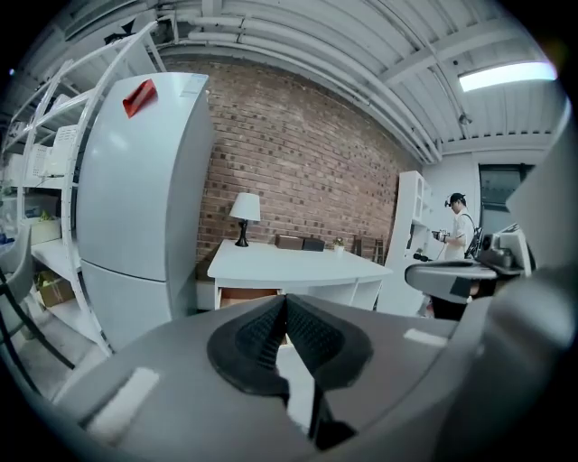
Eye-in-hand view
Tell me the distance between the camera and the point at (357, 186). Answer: 1.41m.
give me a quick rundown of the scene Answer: It's an indoor room with a brick wall and a white ceiling with exposed pipes, seen past a black gripper over a grey surface. A tall pale fridge and white shelving are on the left, and a white desk with a lamp sits against the wall. On the right, a person in a white top and dark cap stands near a tall white cabinet.
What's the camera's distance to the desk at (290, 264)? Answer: 0.75m.
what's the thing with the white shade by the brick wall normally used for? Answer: Lighting up the area
